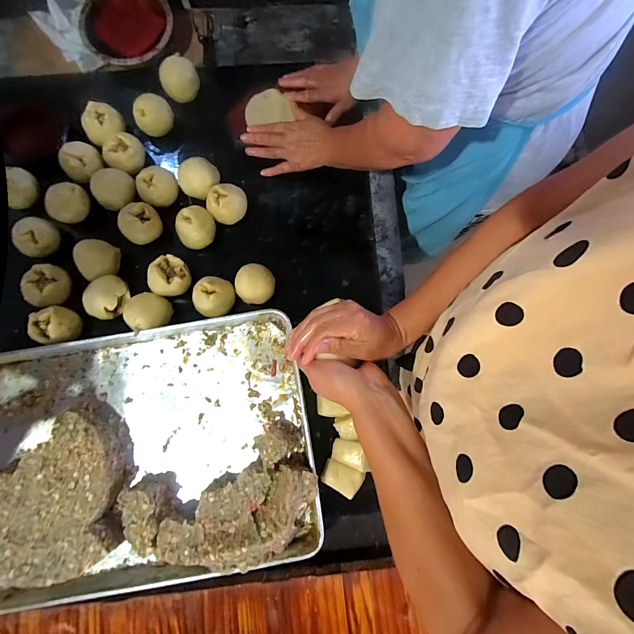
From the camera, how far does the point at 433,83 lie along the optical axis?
323 mm

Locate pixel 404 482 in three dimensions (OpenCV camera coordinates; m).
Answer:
(0.077, 0.148, 0.287)

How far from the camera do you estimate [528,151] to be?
18.91 inches

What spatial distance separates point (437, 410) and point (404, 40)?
0.346 m

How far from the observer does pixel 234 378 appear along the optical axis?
581 millimetres

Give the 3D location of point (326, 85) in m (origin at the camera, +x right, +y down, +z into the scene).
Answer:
(0.017, -0.454, 0.633)

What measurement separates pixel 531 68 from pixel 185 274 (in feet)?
1.825

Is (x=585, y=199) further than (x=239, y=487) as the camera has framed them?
No

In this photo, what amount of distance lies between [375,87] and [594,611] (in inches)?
17.63

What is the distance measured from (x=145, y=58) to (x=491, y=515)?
911 millimetres

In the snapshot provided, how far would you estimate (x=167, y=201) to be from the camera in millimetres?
615

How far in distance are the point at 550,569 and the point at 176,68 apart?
86.1 cm

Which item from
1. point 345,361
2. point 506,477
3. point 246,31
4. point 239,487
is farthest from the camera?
point 246,31

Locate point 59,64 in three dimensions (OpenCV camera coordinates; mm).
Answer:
(-573, -559, 702)

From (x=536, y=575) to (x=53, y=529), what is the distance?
65.3cm

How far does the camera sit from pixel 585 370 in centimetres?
20.3

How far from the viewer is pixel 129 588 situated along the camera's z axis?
495 mm

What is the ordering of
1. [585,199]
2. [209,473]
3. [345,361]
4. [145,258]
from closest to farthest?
[585,199], [345,361], [209,473], [145,258]

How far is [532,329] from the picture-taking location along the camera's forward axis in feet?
0.749

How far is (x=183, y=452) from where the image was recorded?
57.1 cm

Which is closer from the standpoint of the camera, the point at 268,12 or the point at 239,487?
the point at 239,487

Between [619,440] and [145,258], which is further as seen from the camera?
[145,258]

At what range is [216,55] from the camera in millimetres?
703
